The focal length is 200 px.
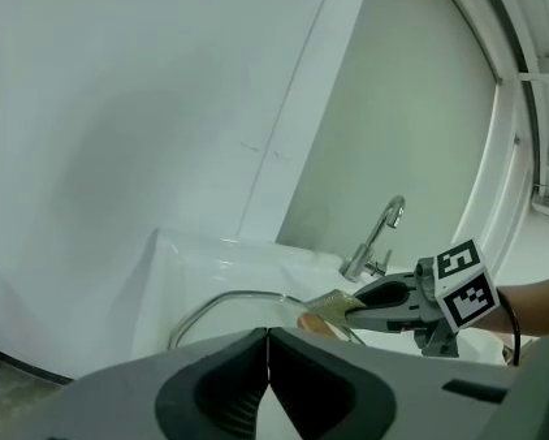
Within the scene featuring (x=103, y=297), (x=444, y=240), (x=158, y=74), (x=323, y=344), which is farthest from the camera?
(x=444, y=240)

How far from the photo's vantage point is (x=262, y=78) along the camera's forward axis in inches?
13.82

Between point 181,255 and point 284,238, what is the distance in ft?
1.212

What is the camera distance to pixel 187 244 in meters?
0.371

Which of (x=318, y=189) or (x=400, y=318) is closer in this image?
(x=400, y=318)

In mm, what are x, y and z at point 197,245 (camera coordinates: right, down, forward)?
(-158, 51, 379)

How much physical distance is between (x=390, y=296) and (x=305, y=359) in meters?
0.259

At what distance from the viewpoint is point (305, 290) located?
1.348ft

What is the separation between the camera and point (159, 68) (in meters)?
0.283

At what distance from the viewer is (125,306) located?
39.3 centimetres

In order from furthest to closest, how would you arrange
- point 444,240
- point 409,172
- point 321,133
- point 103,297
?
point 444,240 → point 409,172 → point 321,133 → point 103,297

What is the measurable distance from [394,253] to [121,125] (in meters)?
1.147

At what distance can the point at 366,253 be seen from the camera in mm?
519

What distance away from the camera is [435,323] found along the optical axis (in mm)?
187

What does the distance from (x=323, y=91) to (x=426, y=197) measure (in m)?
0.851

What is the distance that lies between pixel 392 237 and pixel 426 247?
428 mm

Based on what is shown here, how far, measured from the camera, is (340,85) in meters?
0.558

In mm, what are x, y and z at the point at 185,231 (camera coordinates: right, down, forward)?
(-188, 22, 389)

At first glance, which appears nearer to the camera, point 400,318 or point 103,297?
point 400,318

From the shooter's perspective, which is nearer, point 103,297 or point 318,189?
point 103,297

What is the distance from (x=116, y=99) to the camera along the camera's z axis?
0.893ft

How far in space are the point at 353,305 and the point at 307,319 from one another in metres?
0.085

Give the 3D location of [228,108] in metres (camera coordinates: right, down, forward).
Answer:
(-0.087, -0.217, 0.350)
